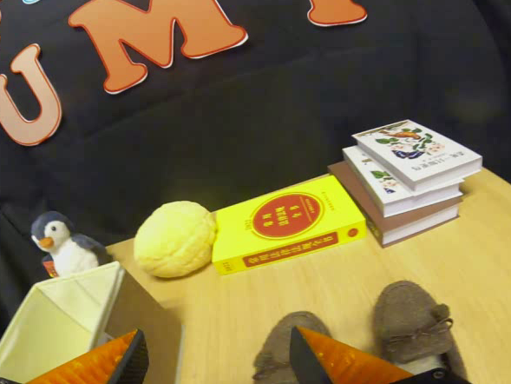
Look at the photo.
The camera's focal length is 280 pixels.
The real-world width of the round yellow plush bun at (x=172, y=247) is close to 13.6cm.
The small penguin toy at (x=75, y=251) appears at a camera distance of 56.0cm.
